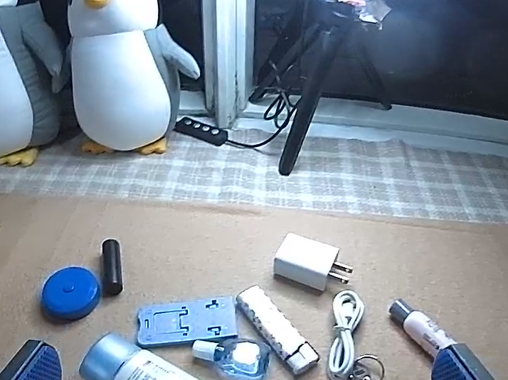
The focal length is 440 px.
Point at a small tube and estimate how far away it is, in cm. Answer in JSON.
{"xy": [421, 329], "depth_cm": 31.2}
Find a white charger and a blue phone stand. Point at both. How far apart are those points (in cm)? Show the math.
White charger: at (307, 263), depth ≈ 35.6 cm
Blue phone stand: at (186, 323), depth ≈ 33.0 cm
Gap in the image plane ≈ 10.6 cm
Depth gap = 35.6 - 33.0 = 2.6 cm
Straight-line distance = sqrt(gap in the image plane^2 + depth gap^2) = sqrt(10.6^2 + 2.6^2) = 10.9 cm
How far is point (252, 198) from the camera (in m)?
0.452
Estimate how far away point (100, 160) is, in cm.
50.1
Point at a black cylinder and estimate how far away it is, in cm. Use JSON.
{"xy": [113, 266], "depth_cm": 36.1}
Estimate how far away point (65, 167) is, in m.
0.492
